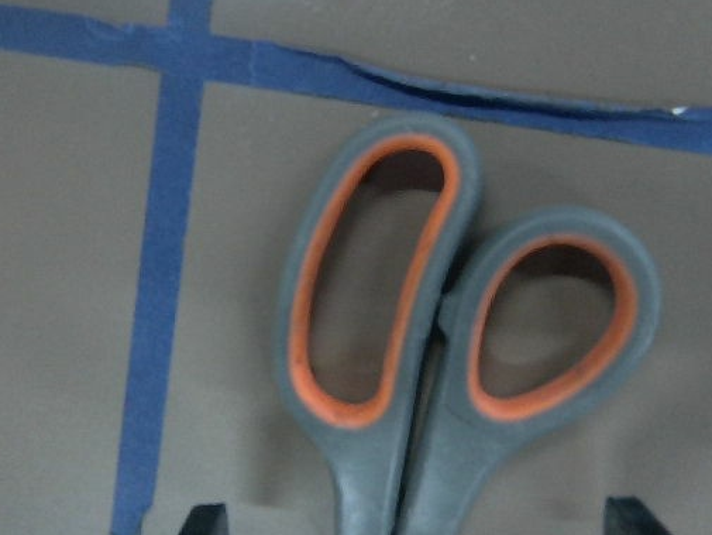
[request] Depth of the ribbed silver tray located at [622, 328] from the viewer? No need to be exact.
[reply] I'd need a view that shows the ribbed silver tray, and this one doesn't.
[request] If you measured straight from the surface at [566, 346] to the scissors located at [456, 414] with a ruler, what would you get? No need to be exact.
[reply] Around 30 mm.
